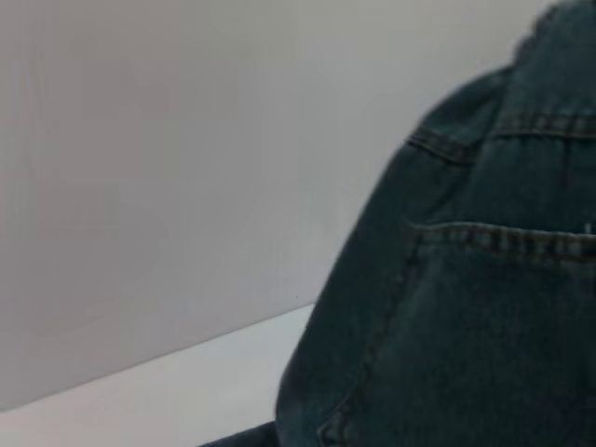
For my depth test, please say which of pixel 147,377 and pixel 346,185 is the farther object.

Pixel 346,185

If I drew a straight line from pixel 195,150 to pixel 20,312, how long would it be?

164 mm

Tell me how far into the scene pixel 195,150 sits, measured from the camera.

429 mm

Calculate the distance from pixel 346,185 to pixel 44,127.

311 mm

